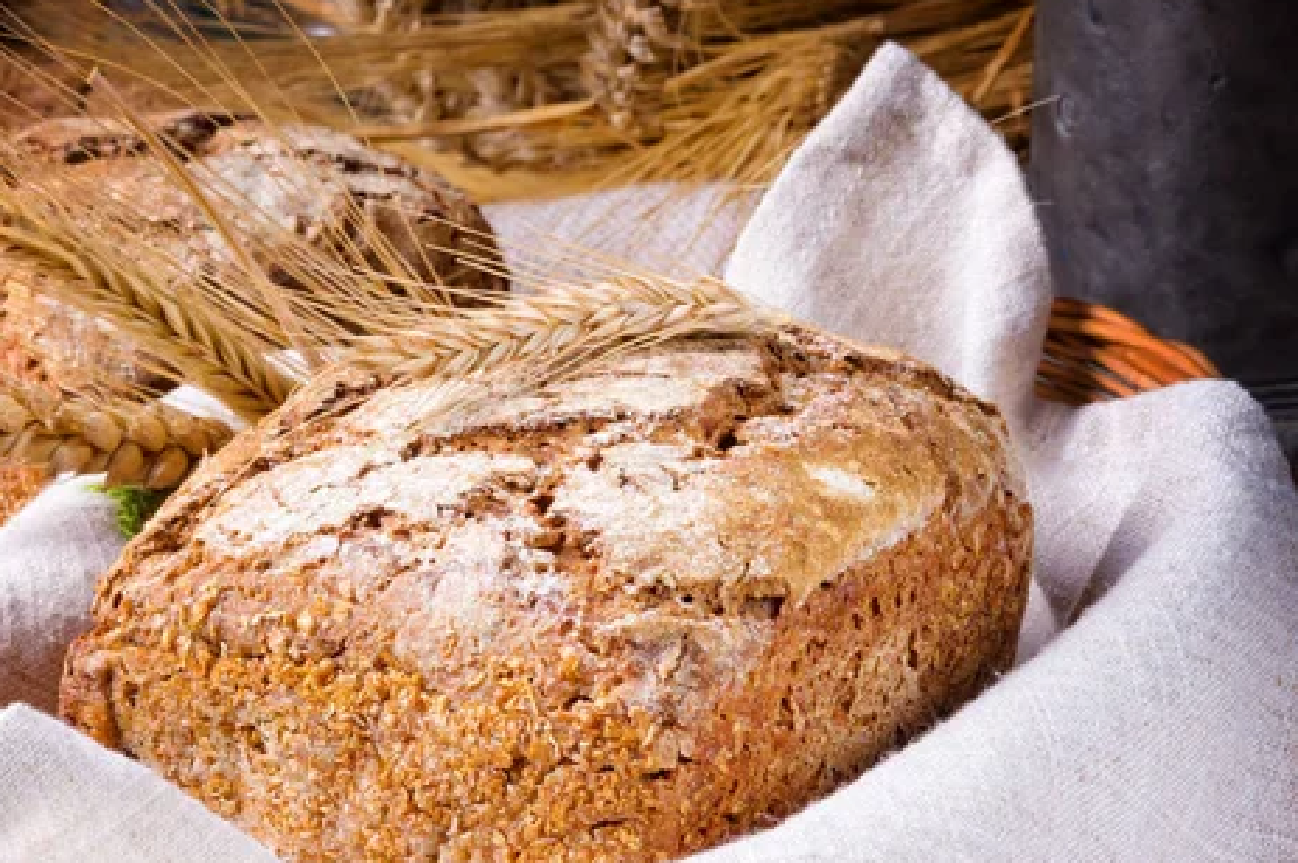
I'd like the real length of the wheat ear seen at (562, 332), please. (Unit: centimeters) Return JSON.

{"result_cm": 8.7}

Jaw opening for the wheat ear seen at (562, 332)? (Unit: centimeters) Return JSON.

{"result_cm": 1.7}

